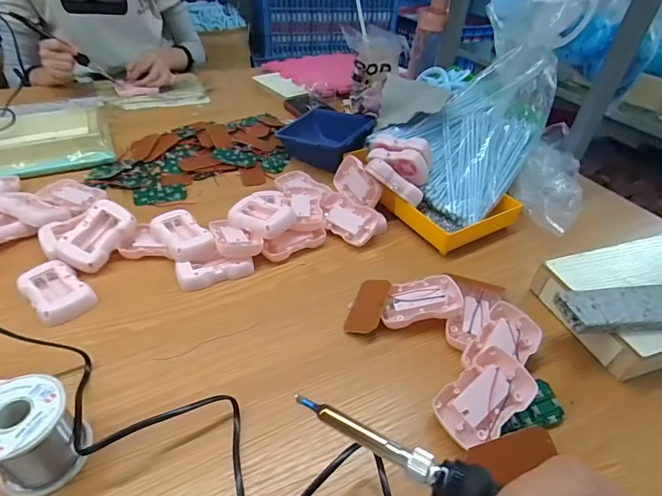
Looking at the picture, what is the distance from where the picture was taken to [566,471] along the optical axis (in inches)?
5.36

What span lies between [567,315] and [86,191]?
0.622 m

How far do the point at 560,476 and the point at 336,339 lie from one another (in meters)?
0.291

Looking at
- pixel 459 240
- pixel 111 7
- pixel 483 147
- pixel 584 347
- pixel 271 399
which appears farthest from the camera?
pixel 111 7

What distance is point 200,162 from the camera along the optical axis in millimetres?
661

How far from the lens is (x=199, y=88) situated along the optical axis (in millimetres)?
936

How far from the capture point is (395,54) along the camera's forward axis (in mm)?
831

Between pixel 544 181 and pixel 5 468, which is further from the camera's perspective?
pixel 544 181

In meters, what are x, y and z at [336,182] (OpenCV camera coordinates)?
(0.008, -0.099, 0.609)

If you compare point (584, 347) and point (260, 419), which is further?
point (584, 347)

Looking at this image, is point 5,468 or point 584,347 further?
point 584,347

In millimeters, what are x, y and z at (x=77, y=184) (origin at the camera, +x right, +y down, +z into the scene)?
(-374, -94, 590)

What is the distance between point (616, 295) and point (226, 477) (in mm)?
400

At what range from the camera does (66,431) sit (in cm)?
29.9

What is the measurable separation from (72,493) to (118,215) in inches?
11.69

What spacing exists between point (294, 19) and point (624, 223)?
1983 mm

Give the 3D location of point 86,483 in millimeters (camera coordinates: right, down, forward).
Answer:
(-184, 178, 303)

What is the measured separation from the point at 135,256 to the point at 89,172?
0.783ft

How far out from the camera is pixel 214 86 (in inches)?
38.05

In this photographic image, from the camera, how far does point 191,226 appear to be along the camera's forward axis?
501 mm

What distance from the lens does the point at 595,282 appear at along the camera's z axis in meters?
0.443

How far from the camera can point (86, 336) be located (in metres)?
0.402

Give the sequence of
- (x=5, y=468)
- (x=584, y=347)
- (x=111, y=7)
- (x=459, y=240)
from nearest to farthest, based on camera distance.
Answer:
(x=5, y=468)
(x=584, y=347)
(x=459, y=240)
(x=111, y=7)
